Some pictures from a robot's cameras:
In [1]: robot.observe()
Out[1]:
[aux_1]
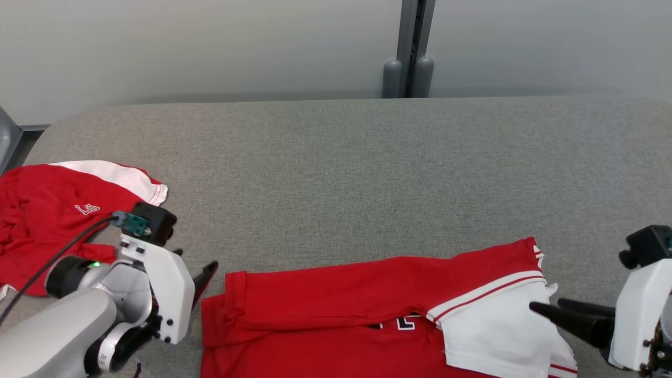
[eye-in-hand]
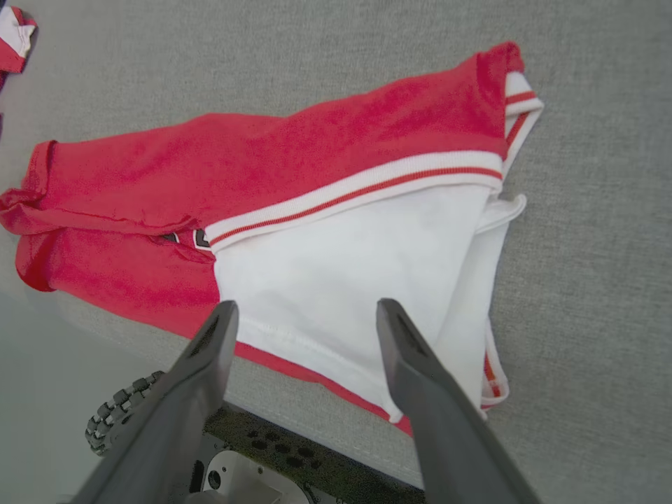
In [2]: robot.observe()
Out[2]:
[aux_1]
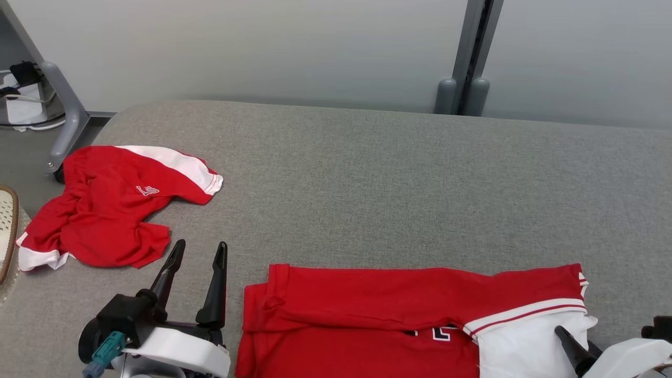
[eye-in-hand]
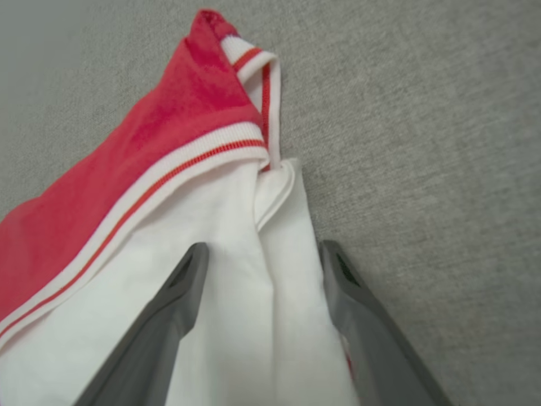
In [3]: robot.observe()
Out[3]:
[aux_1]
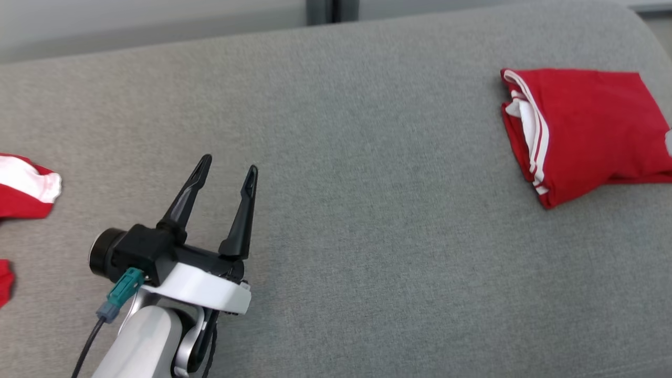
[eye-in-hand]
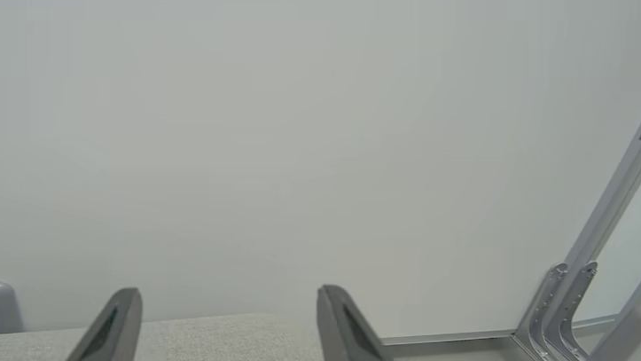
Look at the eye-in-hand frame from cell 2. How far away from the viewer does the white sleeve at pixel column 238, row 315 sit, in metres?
Depth: 0.089 meters.

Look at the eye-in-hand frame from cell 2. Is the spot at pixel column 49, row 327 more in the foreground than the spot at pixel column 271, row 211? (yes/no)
no

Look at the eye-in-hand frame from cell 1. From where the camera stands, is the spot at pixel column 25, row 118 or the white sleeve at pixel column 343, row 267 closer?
The white sleeve at pixel column 343, row 267, I think.

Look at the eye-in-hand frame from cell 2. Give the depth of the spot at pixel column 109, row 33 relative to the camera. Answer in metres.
That's 0.194 meters.

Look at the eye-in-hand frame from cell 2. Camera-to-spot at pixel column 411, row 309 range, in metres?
Roughly 0.073 meters from the viewpoint.

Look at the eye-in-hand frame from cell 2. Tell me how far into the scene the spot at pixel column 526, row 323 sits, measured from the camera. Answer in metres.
The spot at pixel column 526, row 323 sits about 0.063 meters away.

